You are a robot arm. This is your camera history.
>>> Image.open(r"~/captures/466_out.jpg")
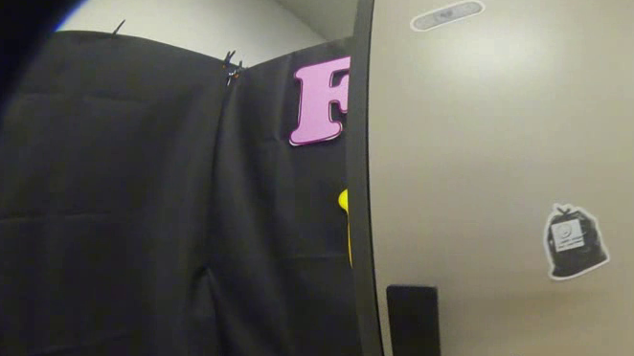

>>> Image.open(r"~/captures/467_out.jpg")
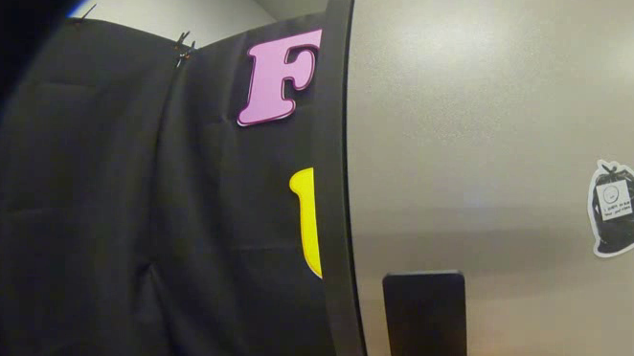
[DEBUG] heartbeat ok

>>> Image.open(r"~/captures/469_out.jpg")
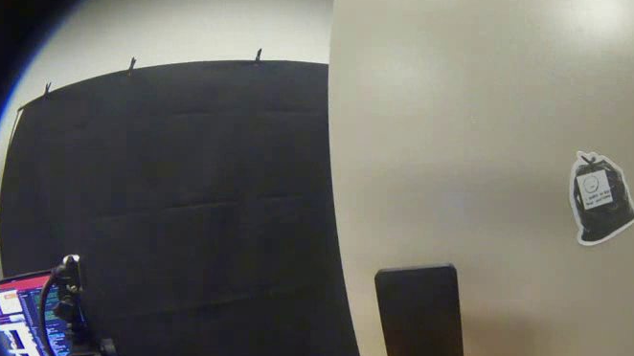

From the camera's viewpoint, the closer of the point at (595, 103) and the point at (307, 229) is the point at (595, 103).
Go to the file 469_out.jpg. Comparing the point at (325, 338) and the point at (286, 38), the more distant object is the point at (286, 38).
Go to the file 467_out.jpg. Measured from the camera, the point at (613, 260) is 91 mm away.
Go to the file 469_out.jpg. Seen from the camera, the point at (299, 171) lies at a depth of 1288 mm.
